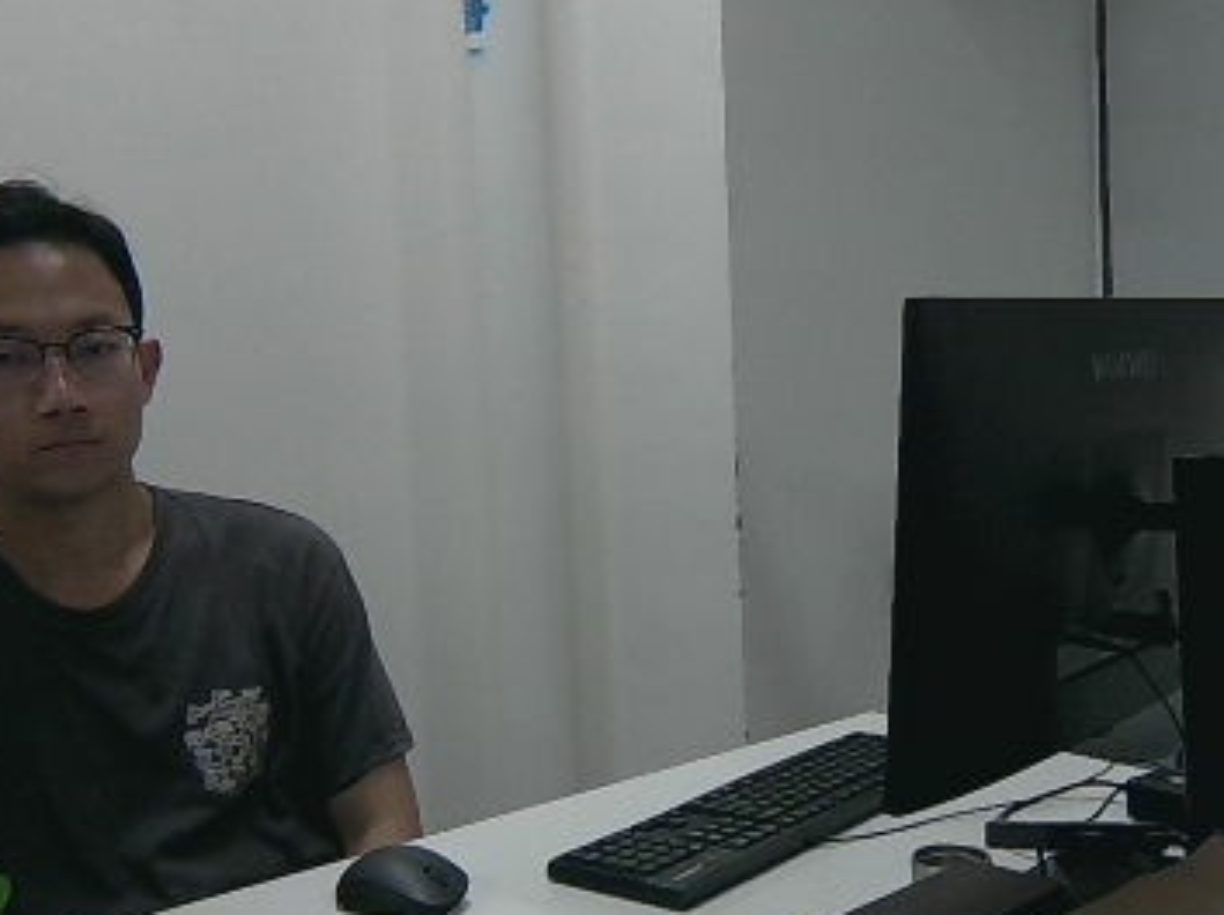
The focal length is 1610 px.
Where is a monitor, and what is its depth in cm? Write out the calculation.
Location: (1062, 604)
Opposite edges: (1064, 299), (1064, 746)
Size in pixels = 746 − 299 = 447 px
True size ≈ 31.6 cm
Depth = focal length × true size ÷ size in pixels = 1610 × 31.6 ÷ 447 = 113.8 cm
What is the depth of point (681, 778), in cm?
154.6
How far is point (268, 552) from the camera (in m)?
1.480
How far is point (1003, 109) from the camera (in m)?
2.744
